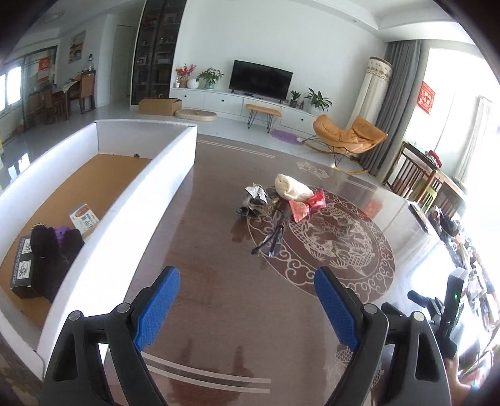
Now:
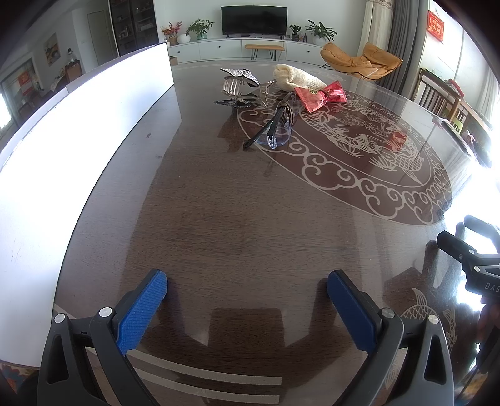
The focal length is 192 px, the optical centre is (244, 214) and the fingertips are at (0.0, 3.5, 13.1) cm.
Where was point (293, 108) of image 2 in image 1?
[285, 216]
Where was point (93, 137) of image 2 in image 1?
[146, 220]
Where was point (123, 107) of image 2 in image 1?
[164, 192]
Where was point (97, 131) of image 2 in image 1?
[149, 215]
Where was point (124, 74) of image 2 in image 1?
[170, 164]
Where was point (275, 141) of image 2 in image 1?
[273, 253]
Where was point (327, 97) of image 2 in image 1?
[311, 208]
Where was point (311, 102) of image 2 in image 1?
[298, 213]
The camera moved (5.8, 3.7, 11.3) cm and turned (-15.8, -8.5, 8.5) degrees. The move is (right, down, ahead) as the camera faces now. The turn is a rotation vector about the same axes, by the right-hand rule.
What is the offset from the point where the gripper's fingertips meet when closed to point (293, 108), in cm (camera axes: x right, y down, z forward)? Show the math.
Match in image 1: (285, 216)
Lens distortion: too large to triangulate
Depth: about 23.3 cm
Right of the camera: about 6.9 cm
Down from the camera: about -15.0 cm
From the fingertips = (right, down, depth) - fingertips = (6.9, -15.0, 23.3) - (0.0, 3.5, 13.1) = (6.9, -18.5, 10.2) cm
Between the fingers? no
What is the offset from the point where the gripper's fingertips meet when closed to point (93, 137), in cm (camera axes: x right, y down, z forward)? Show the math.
Match in image 1: (146, 220)
Lens distortion: too large to triangulate
Depth: about 14.5 cm
Right of the camera: about -16.2 cm
Down from the camera: about -8.3 cm
From the fingertips = (right, down, depth) - fingertips = (-16.2, -8.3, 14.5) - (0.0, 3.5, 13.1) = (-16.2, -11.8, 1.4) cm
Between the fingers? no
